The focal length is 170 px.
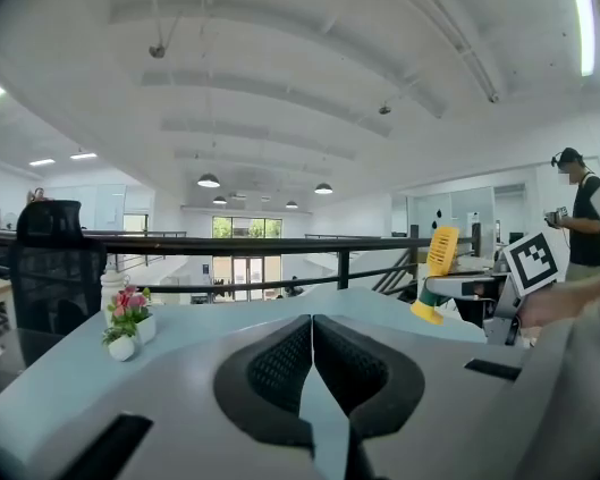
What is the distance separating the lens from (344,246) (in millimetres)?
977

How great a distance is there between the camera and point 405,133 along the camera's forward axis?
3.443 meters

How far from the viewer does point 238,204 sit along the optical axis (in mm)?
6168

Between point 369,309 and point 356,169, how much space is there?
5.462 m

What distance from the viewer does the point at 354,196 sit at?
5.370 meters

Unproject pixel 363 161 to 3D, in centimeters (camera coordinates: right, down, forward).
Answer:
(199.4, -246.9, 487.7)

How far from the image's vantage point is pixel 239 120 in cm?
335.3

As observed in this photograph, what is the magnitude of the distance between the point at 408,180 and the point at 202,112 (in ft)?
16.357

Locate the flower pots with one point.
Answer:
(126, 323)

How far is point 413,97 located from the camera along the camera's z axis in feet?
6.857

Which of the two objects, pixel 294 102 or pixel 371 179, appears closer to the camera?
pixel 294 102

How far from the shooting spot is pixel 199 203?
5721 mm

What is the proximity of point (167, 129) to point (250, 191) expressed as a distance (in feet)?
11.247

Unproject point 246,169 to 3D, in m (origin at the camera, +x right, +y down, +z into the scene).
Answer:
(-1.803, -2.341, 5.358)

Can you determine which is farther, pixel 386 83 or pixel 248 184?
pixel 248 184

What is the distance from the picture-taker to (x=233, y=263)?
695.0 centimetres

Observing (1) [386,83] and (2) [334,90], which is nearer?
(1) [386,83]

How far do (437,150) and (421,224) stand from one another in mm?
2573

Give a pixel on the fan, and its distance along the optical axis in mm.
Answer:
[441,253], 218 mm
